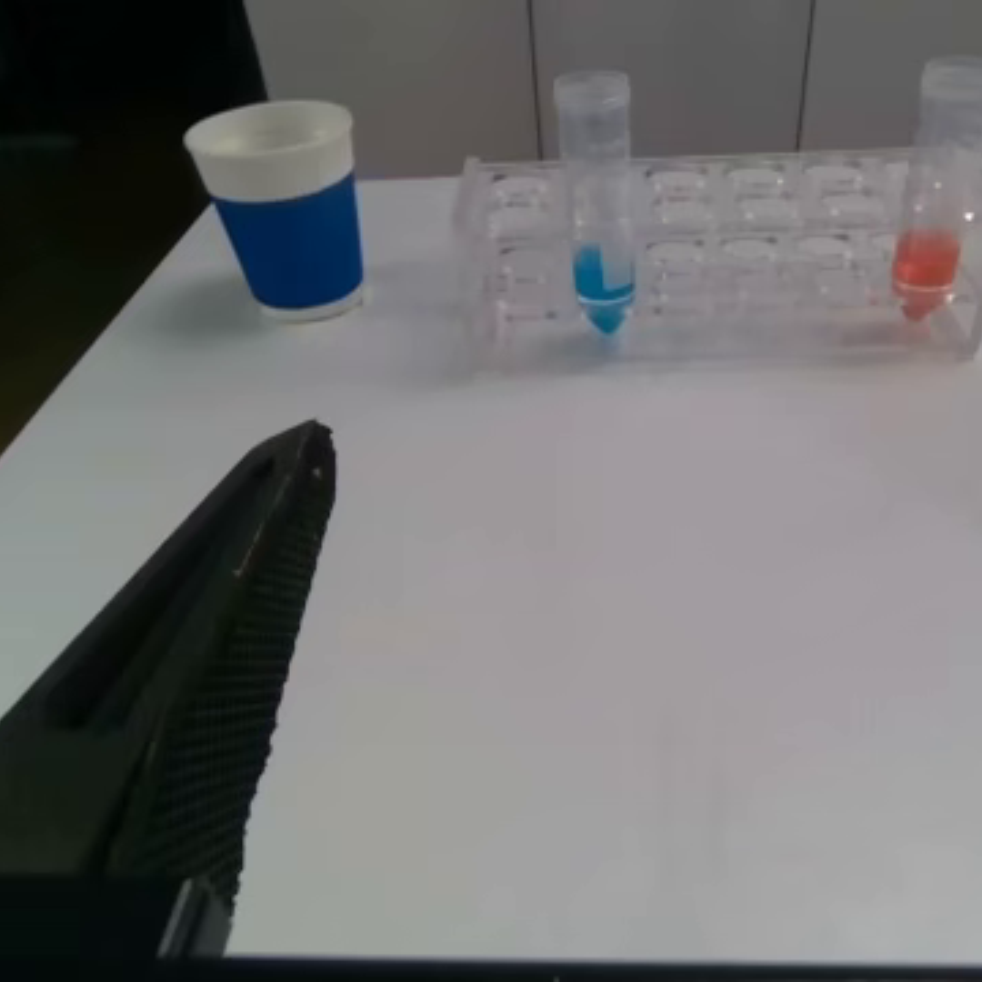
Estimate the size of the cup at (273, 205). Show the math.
Physical size ~ 10.7 cm
Endpoints: (265, 105), (282, 317)
Size in pixels = sqrt((282 - 265)**2 + (317 - 105)**2) = 213 px
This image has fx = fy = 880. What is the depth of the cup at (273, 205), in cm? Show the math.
Distance from the camera = focal length * physical size / size in pixels = 880 * 10.7 / 213 = 44.2 cm
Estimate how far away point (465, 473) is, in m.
0.367
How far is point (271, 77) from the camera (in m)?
1.082
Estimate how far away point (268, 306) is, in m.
0.462
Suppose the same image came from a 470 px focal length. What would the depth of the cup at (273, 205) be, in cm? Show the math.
Distance from the camera = focal length * physical size / size in pixels = 470 * 10.7 / 213 = 23.6 cm
